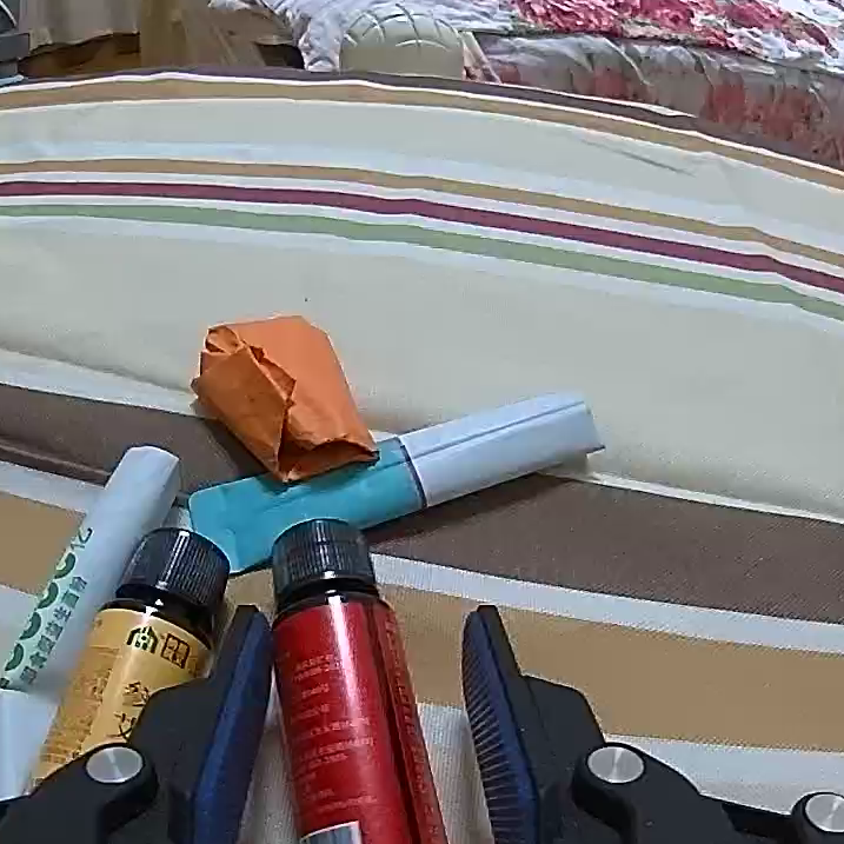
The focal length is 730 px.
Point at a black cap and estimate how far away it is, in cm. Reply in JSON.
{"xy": [311, 552], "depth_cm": 12.9}
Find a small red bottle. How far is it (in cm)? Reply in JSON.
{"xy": [370, 823], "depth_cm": 9.6}
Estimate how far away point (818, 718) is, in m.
0.125
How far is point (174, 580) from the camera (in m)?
0.130
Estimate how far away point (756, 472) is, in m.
0.171
